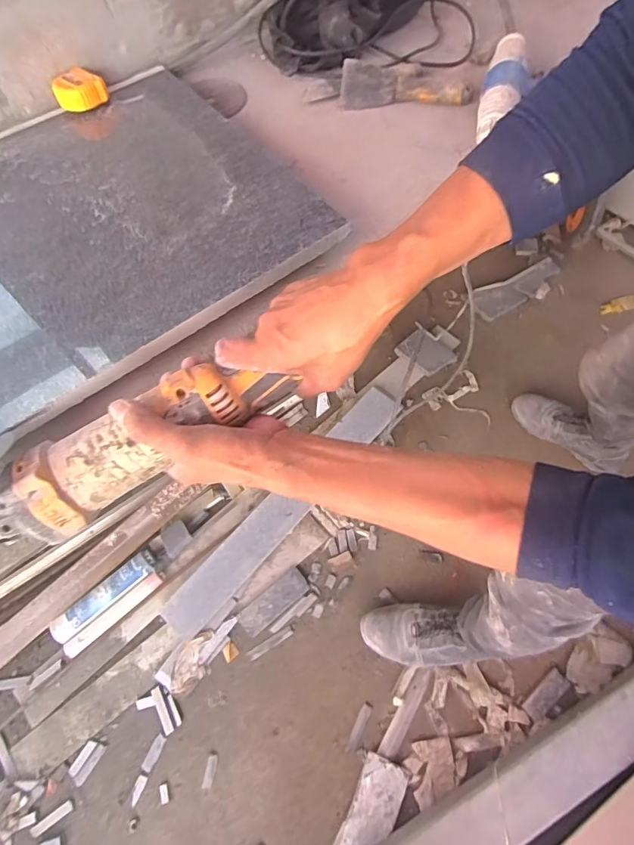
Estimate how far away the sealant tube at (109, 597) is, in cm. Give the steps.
Edges: (52, 638), (153, 557)
Real span ~ 29.9 cm
Span in pixels = sqrt((153 - 52)**2 + (638 - 557)**2) = 129 px
Focal length ~ 440 px
Distance = focal length * real span / span in pixels = 440 * 29.9 / 129 = 102.0 cm
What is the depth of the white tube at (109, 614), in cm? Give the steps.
Edges: (65, 655), (159, 578)
Real span ~ 28.0 cm
Span in pixels = sqrt((159 - 65)**2 + (655 - 578)**2) = 122 px
Distance = focal length * real span / span in pixels = 440 * 28.0 / 122 = 101.0 cm
